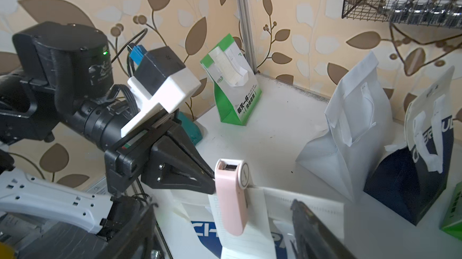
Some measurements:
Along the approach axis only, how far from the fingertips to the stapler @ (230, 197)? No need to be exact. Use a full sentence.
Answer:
The fingertips would draw even with the stapler @ (230, 197) after a forward move of 6cm.
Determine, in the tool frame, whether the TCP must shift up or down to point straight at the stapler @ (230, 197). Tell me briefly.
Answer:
The gripper should go down.
